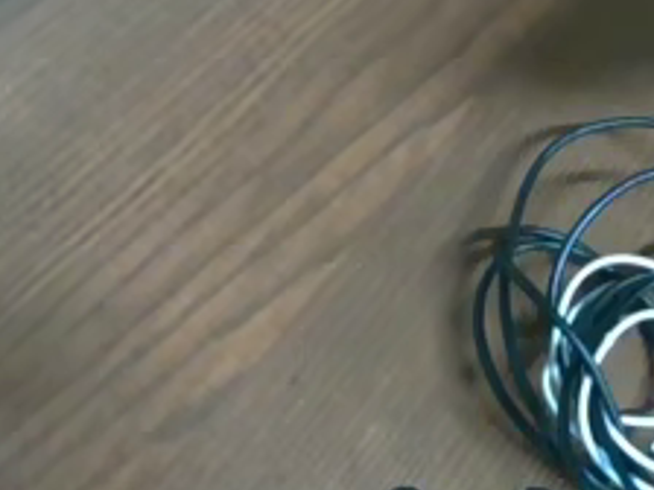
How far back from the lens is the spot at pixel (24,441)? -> Roughly 369 mm.
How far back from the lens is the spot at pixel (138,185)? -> Roughly 418 mm.
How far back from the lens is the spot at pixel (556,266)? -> Roughly 383 mm.
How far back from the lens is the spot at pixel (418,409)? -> Roughly 377 mm.
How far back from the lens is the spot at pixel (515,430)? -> Roughly 374 mm.
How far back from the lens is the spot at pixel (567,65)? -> Roughly 456 mm.
